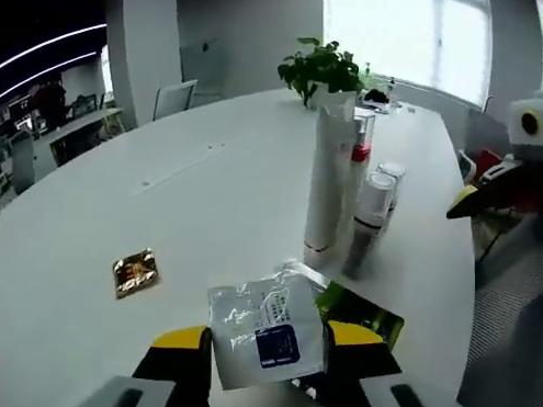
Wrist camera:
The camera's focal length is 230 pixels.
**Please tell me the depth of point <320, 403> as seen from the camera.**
13 cm

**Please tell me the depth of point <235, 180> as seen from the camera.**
43 cm

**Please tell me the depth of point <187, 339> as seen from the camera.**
9 cm

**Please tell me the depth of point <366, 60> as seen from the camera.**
190 cm

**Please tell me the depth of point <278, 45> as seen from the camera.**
227 cm

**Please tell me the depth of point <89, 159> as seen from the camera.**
64 cm

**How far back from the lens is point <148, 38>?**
193 cm

